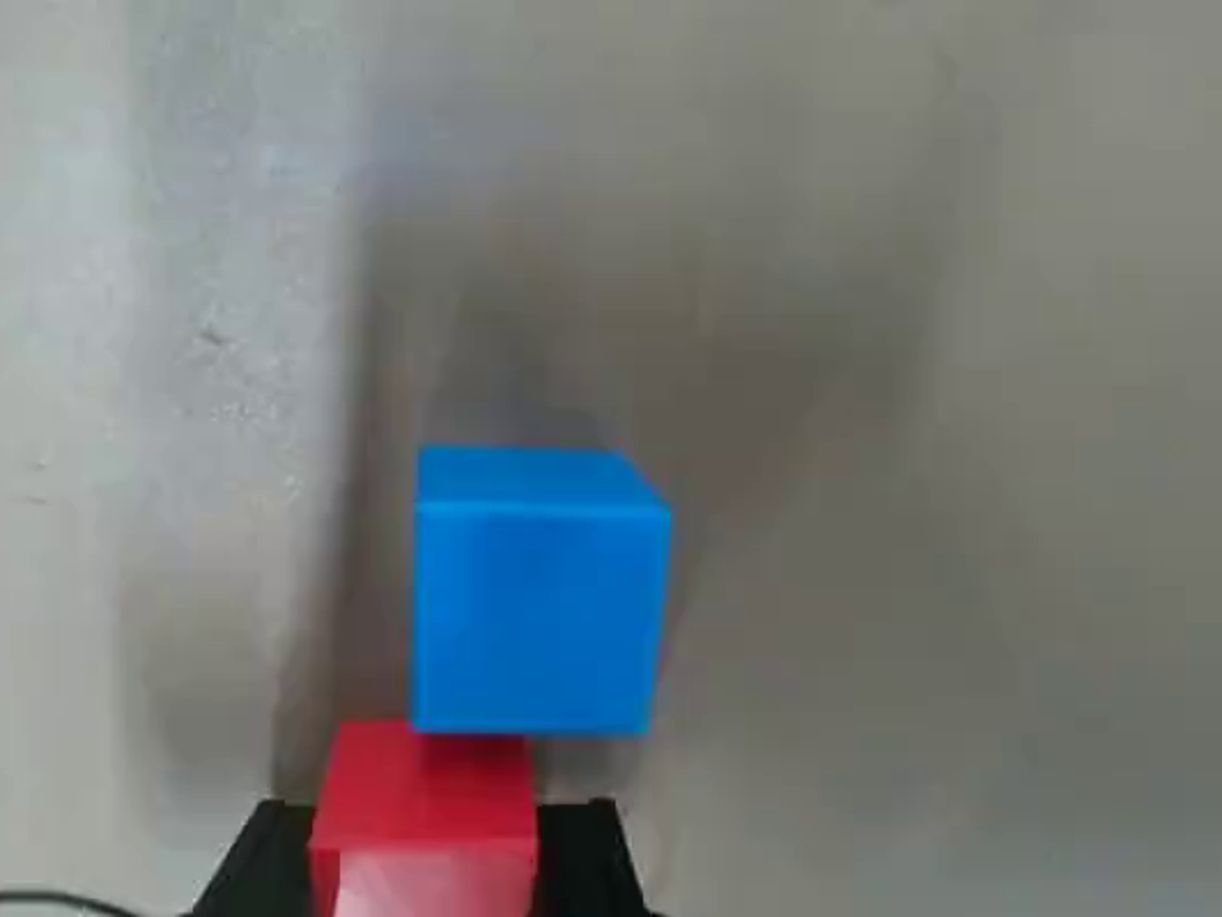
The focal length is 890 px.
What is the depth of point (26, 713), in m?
0.162
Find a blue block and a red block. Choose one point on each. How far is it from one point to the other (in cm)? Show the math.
Blue block: pixel (540, 543), depth ≈ 12.1 cm
Red block: pixel (423, 849), depth ≈ 12.5 cm
Gap across the image ≈ 4.6 cm
Depth gap = 12.5 - 12.1 = 0.4 cm
Straight-line distance = √(gap across the image² + depth gap²) = √(4.6² + 0.4²) = 4.6 cm
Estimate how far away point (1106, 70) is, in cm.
13.8
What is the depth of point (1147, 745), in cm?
18.0
